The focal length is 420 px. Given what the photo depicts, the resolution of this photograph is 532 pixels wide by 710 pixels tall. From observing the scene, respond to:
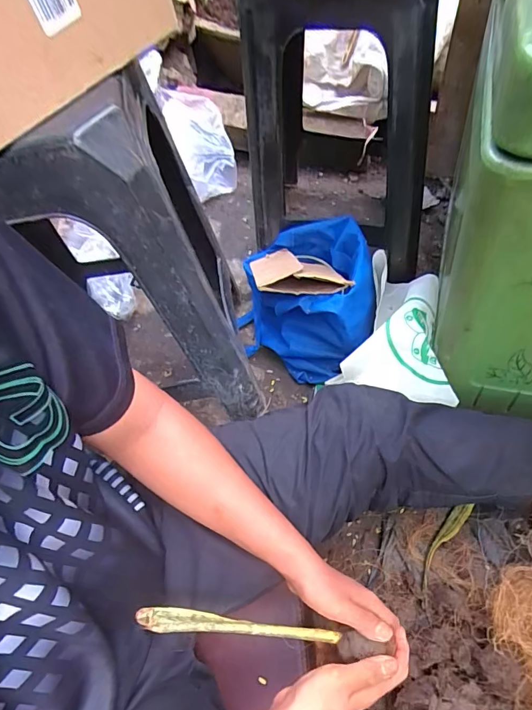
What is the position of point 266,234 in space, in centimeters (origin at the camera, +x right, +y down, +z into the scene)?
(1.4, -21.7, 92.1)

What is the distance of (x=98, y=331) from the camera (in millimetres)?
375

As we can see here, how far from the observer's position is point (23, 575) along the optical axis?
26.0cm

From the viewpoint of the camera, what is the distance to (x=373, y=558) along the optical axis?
1.784 feet

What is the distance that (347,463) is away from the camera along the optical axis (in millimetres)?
449

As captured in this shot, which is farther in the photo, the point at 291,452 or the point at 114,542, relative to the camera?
the point at 291,452

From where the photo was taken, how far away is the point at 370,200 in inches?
43.64

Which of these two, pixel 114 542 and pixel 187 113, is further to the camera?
pixel 187 113

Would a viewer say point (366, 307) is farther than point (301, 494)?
Yes

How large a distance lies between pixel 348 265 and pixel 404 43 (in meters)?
0.304

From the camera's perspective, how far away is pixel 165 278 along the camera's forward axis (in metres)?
0.531

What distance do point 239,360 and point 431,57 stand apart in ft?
1.676

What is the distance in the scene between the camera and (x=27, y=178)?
0.455 meters

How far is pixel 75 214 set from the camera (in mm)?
481

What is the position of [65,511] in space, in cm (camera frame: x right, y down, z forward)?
(-13.2, 11.0, 28.8)

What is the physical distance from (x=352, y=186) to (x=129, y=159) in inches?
32.19

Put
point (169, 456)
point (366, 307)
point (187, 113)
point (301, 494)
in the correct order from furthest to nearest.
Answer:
point (187, 113), point (366, 307), point (301, 494), point (169, 456)

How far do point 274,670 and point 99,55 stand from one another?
648 mm

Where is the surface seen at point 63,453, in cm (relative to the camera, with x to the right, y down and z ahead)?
(-14.3, 7.8, 32.0)

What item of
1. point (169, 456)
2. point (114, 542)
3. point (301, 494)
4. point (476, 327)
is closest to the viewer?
point (114, 542)

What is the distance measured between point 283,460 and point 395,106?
59.7cm

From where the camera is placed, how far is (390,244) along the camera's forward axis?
0.843m

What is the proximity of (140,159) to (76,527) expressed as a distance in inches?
13.43
